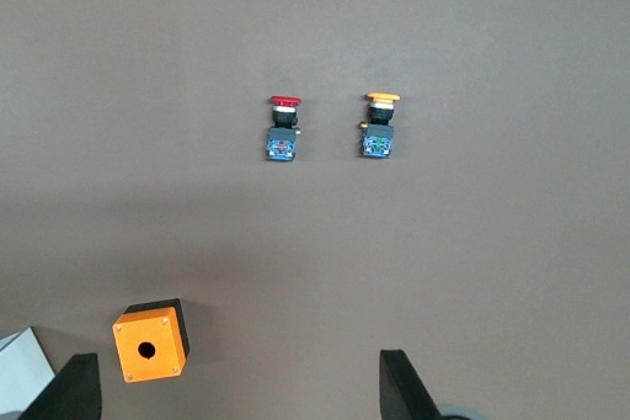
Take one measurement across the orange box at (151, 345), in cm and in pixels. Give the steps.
Actual size ≈ 9.5 cm
Endpoints: (145, 303), (157, 378)
Size in the image = √((157 - 145)² + (378 - 303)²) = 76 px
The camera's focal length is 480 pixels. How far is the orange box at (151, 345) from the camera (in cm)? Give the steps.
Distance = focal length · actual size / size in the image = 480 · 9.5 / 76 = 60.0 cm
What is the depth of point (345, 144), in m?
0.60
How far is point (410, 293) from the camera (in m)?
0.63
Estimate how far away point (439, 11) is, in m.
0.58
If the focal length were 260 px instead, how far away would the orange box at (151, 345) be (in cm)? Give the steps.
Distance = focal length · actual size / size in the image = 260 · 9.5 / 76 = 32.5 cm
